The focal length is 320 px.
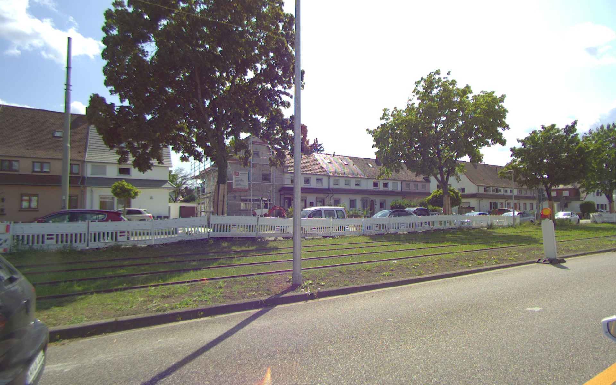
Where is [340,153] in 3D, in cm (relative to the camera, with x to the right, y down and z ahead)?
(445, -577, 4613)

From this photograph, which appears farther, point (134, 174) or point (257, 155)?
point (257, 155)

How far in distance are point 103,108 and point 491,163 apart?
231ft

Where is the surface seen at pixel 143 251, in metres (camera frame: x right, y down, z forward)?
(-5.92, 1.94, 11.21)

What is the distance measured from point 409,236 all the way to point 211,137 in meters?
11.1

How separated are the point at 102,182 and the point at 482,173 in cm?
6067

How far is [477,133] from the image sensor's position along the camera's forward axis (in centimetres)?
2253

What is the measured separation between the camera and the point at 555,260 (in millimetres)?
8999

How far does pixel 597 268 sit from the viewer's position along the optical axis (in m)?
7.71

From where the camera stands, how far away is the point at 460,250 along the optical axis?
1126 cm

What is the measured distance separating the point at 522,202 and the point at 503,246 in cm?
6128

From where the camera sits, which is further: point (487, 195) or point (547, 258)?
point (487, 195)

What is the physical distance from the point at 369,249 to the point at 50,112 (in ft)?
107

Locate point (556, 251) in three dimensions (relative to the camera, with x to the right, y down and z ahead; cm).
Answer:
(837, 184, 1075)

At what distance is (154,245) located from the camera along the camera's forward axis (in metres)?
12.2

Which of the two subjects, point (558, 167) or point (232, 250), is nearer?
point (232, 250)

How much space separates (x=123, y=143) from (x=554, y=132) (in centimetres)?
3443

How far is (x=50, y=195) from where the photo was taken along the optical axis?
2547 cm

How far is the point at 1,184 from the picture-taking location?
24.0 m

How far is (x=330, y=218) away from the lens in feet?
56.5

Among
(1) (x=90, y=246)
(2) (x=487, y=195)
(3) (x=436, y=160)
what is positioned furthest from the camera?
(2) (x=487, y=195)

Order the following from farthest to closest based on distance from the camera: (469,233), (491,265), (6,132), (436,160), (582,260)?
(6,132)
(436,160)
(469,233)
(582,260)
(491,265)

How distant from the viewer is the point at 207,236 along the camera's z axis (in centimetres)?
1368
